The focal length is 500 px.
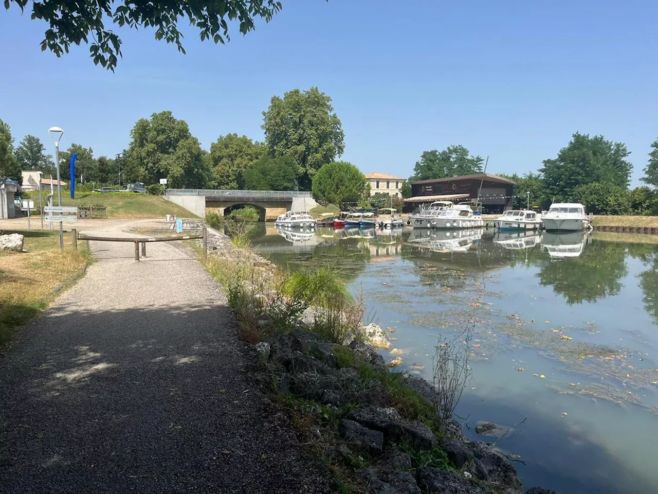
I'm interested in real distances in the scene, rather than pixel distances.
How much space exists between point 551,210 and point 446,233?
1320cm

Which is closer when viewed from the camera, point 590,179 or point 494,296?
point 494,296

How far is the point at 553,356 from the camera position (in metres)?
9.95

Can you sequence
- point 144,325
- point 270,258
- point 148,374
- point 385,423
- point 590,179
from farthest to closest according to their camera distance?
point 590,179
point 270,258
point 144,325
point 148,374
point 385,423

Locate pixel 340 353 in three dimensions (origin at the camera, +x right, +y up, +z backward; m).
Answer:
(0.18, -1.61, -7.53)

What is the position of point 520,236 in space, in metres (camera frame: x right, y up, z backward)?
(18.09, 1.00, -46.88)

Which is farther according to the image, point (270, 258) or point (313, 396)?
point (270, 258)

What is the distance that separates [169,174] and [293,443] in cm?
7317

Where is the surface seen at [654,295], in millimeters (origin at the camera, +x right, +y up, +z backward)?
(11283, -1665, -17188)

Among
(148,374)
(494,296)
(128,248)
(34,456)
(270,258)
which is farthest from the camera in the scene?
(270,258)

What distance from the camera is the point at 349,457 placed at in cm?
412

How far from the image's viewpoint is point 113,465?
3.77m

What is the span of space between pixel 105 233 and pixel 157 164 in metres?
49.6

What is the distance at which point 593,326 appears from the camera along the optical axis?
1251 centimetres

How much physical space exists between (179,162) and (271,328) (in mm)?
69981

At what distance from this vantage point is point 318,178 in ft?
226

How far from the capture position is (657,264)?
1032 inches

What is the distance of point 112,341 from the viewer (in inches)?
277

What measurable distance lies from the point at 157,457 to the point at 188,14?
399 cm

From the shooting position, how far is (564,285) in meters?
18.8

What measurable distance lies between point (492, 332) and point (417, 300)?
3.87 m

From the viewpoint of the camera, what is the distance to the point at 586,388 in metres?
8.27
